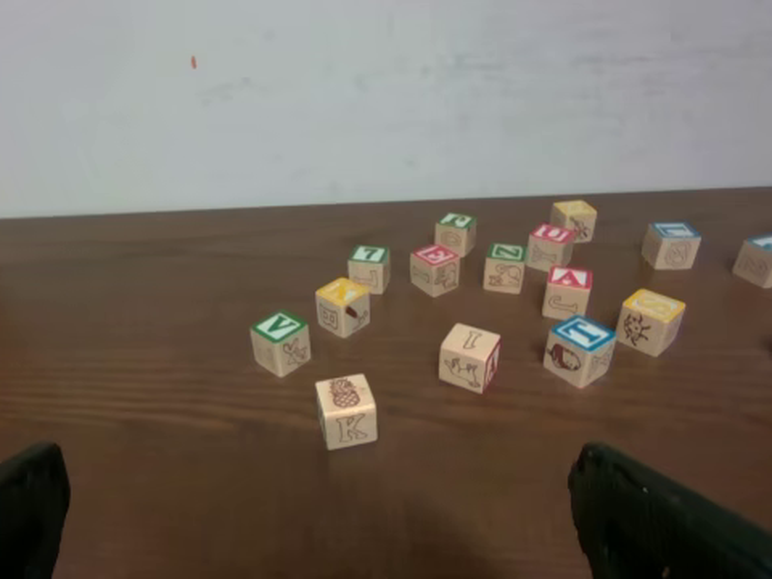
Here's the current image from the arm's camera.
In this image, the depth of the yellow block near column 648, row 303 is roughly 35 cm.
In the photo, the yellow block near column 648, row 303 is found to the right of the gripper.
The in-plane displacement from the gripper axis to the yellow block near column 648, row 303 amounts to 23 cm to the right and 9 cm down.
